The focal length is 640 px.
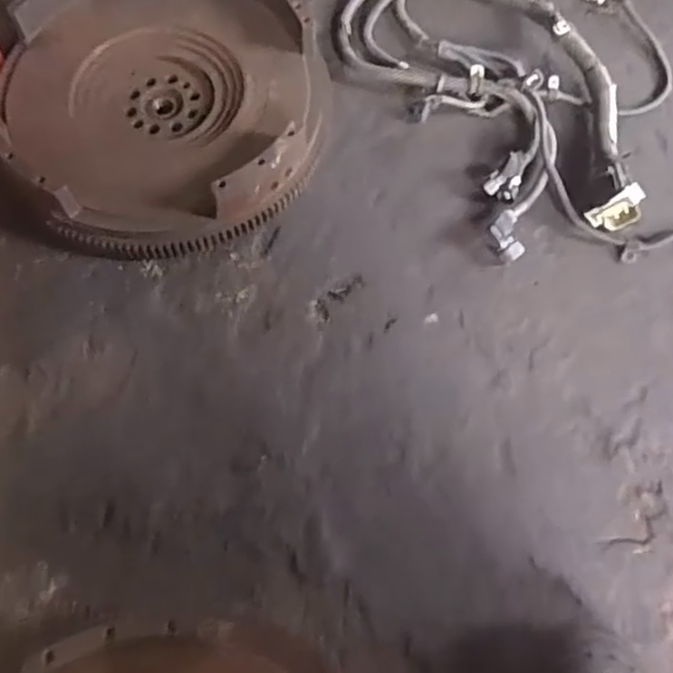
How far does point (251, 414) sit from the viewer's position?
0.803 metres

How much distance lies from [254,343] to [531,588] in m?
0.447

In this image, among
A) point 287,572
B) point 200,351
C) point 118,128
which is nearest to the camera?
point 287,572

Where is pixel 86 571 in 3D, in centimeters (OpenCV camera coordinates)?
(-29.9, 28.2, 73.9)

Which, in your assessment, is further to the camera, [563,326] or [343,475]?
[563,326]

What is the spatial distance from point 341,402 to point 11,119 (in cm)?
60.1

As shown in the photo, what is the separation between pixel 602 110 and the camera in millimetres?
971

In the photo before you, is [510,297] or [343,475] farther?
[510,297]

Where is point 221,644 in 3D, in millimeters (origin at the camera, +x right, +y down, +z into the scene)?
(-118, 315, 629)

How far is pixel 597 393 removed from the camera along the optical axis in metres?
0.823

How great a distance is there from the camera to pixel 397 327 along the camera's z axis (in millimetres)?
854

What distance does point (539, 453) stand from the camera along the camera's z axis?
0.785 m

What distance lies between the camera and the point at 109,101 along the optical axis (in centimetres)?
93.6

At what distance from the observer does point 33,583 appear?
72.8 centimetres

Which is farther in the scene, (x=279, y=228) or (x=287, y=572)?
(x=279, y=228)

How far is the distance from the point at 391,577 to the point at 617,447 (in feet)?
1.077

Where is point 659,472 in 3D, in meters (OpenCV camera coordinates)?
(0.395, 0.169, 0.783)

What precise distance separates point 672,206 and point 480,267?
311 millimetres

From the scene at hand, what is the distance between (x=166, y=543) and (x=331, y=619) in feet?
0.704

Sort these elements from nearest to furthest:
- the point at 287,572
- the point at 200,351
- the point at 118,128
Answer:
1. the point at 287,572
2. the point at 200,351
3. the point at 118,128

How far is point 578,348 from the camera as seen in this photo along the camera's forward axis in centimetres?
84.7

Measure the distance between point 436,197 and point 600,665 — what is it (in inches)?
24.55

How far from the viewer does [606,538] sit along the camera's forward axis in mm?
747
